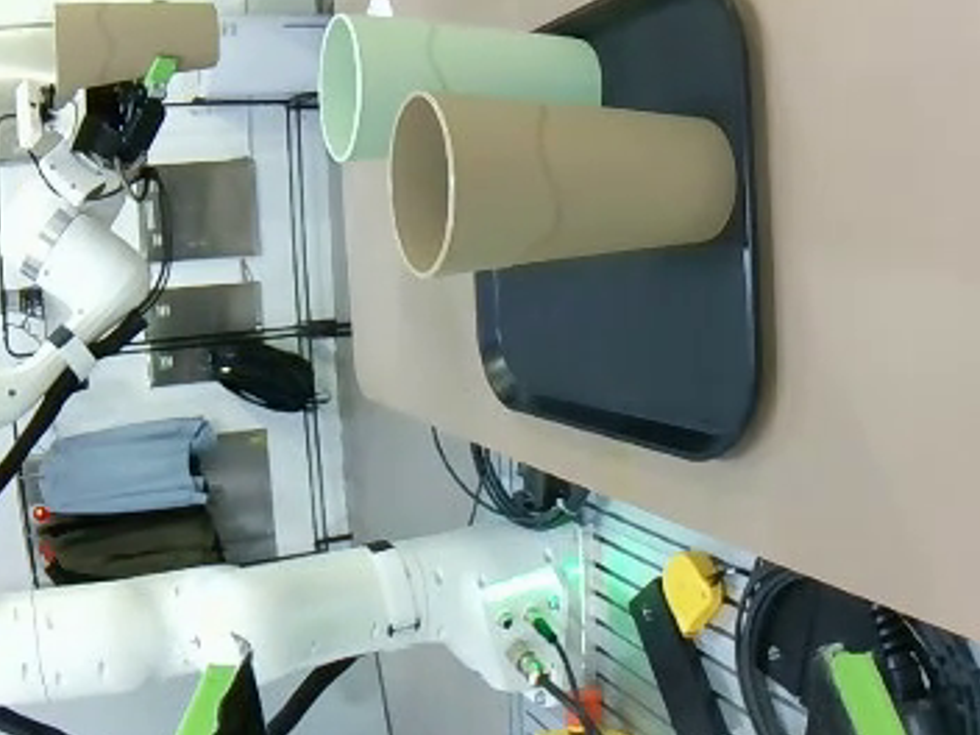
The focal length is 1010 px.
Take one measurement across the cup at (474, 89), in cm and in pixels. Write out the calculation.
True size ~ 17.2 cm
Edges: (318, 89), (599, 89)
Apparent size = 599 - 318 = 281 px
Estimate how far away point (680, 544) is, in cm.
84.7
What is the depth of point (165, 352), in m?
4.12
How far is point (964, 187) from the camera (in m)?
0.36
